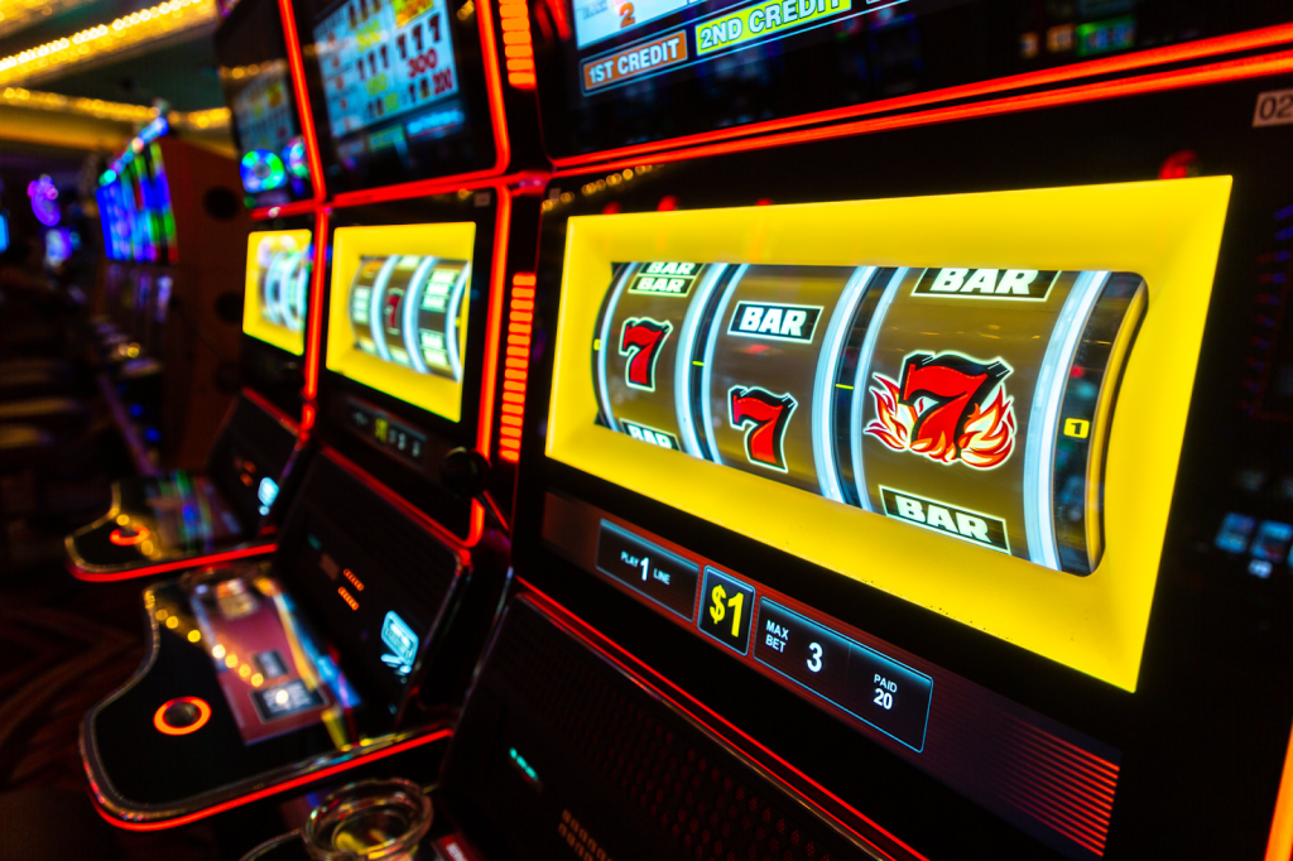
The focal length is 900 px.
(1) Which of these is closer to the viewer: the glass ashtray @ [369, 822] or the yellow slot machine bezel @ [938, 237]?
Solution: yellow slot machine bezel
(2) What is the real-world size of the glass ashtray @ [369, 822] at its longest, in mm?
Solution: 111
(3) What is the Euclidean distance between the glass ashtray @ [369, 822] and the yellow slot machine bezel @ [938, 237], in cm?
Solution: 65.1
